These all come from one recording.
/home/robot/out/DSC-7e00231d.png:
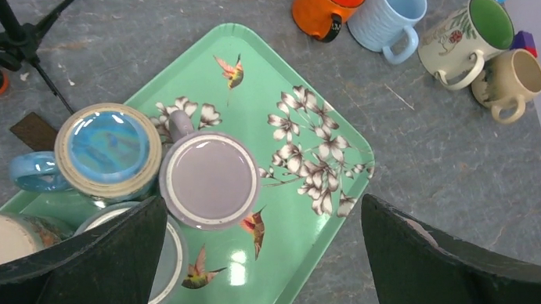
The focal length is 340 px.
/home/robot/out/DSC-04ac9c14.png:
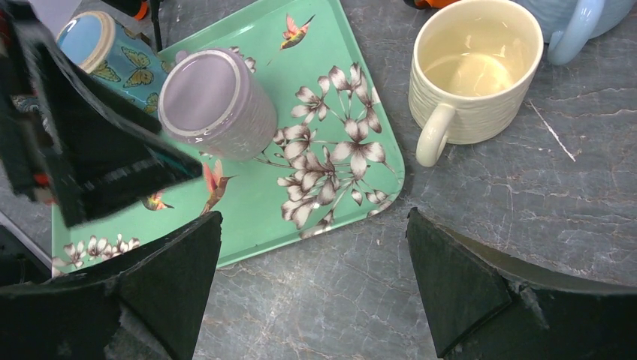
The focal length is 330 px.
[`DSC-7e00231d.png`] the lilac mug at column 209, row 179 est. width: 10.0 cm
